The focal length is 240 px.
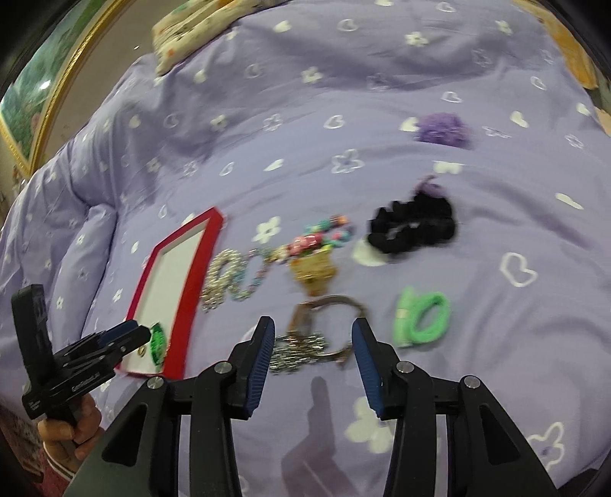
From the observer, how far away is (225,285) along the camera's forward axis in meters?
0.281

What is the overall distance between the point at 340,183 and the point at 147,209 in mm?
604

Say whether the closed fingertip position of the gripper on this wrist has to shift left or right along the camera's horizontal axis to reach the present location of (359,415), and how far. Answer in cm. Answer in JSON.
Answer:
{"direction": "right", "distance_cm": 3.1}

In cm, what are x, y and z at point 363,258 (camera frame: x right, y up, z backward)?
(5.0, 0.3, -21.7)

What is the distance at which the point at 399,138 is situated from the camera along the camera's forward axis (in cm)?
29.4

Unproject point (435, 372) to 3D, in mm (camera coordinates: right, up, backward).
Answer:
(82, -72, -126)

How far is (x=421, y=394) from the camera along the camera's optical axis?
0.061 m

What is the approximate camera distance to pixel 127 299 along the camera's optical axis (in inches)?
16.56

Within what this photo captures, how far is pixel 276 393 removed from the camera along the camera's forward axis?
16.9 centimetres

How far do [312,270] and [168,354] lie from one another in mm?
189

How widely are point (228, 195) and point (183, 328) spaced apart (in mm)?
266

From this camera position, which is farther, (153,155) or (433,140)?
(153,155)

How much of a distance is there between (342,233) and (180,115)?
0.541 meters

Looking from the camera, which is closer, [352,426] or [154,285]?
[352,426]

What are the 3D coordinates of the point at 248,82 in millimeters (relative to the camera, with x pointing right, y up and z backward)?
(-145, 420, -416)

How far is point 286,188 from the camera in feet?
1.102

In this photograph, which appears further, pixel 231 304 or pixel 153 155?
pixel 153 155

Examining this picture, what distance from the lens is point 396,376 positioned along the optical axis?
7.2 centimetres

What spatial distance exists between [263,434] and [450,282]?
0.190 m

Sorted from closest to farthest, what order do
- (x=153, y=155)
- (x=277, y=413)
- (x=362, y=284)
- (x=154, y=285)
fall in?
(x=277, y=413), (x=362, y=284), (x=154, y=285), (x=153, y=155)

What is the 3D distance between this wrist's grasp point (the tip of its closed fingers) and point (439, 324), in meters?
0.087

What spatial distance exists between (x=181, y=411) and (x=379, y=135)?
39.5cm

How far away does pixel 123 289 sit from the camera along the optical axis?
1.491ft

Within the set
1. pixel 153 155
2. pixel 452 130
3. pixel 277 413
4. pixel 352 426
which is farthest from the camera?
pixel 153 155

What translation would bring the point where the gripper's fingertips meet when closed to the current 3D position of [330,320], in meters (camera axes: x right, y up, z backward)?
(0.016, -0.013, -0.066)

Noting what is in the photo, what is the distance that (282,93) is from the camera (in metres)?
0.423

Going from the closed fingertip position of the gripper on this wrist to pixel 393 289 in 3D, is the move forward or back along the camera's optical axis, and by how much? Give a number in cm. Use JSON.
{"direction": "forward", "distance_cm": 5.5}
